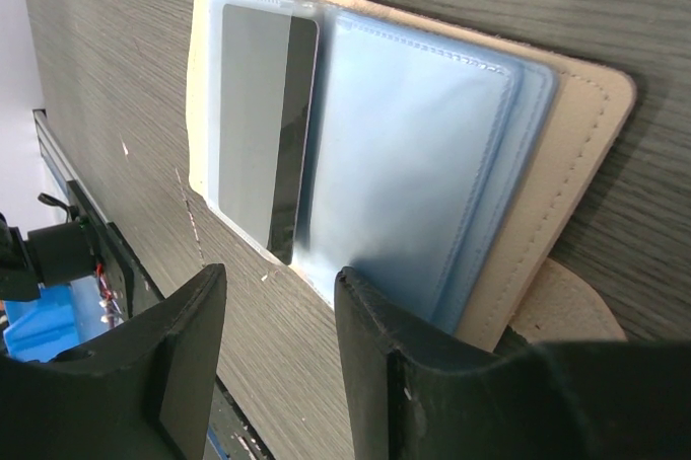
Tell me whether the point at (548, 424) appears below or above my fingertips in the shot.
Below.
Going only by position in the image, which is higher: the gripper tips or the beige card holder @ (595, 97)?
The beige card holder @ (595, 97).
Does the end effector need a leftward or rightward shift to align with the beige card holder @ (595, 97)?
Right.
